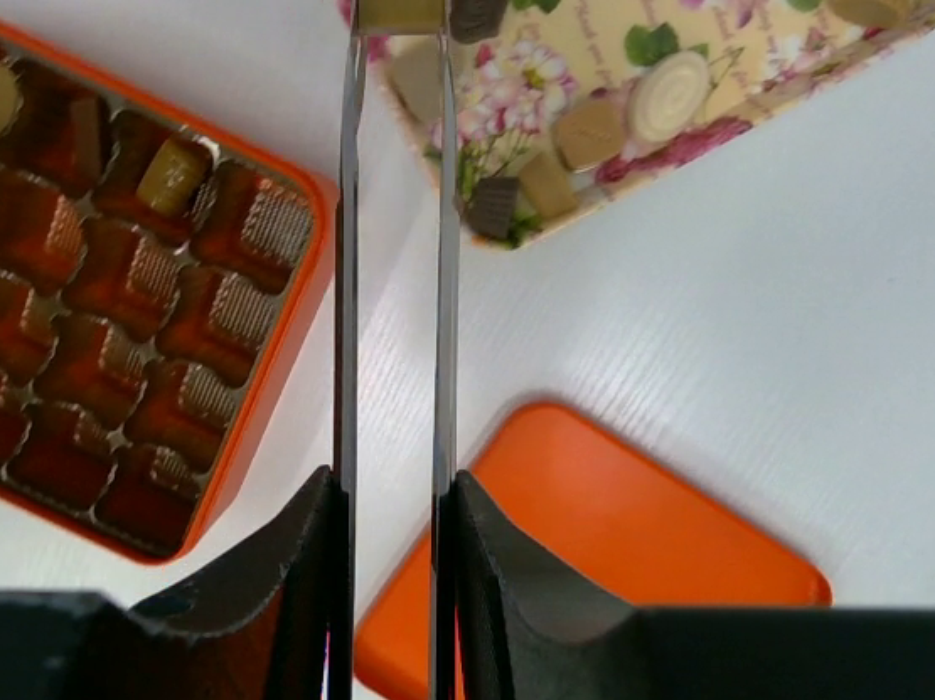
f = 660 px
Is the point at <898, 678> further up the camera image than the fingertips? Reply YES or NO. NO.
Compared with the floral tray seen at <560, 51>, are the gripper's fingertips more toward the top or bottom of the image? Bottom.
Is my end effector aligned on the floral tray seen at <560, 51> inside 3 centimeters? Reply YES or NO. NO.
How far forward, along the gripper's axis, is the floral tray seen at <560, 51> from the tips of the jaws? 19.9 centimeters forward.
